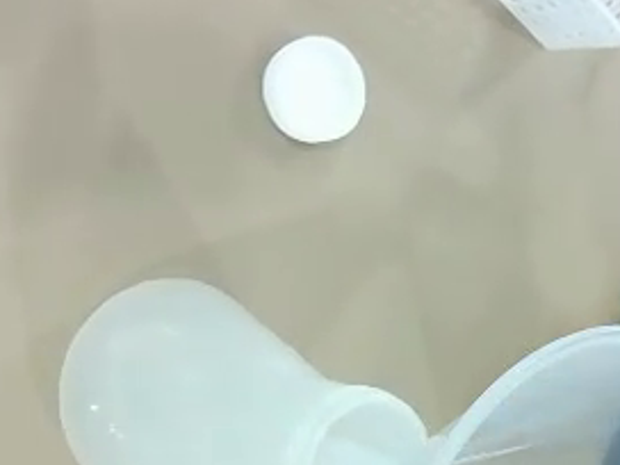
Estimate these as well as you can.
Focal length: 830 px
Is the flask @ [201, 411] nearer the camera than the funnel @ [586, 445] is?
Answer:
no
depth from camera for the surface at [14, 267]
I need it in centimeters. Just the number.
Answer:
34.2
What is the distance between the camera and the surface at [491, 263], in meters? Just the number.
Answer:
0.485
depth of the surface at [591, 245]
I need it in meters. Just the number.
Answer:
0.538
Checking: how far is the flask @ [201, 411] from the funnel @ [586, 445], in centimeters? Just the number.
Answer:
13.6
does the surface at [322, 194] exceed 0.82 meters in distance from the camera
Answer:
no
